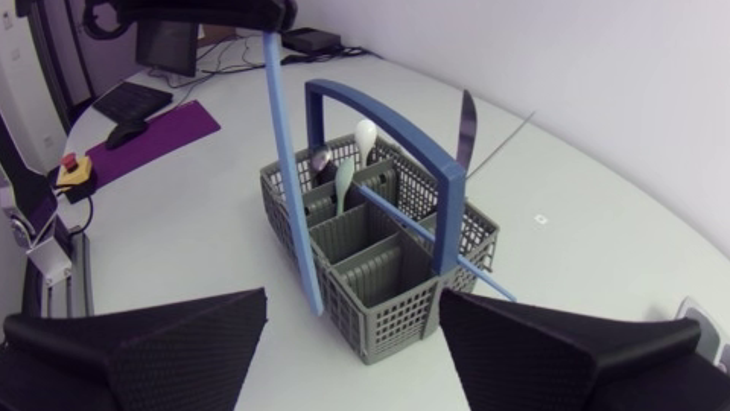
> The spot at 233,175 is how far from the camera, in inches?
~22.4 in.
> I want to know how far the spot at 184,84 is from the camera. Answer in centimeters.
~96.0 cm.
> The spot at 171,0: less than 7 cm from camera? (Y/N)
N.
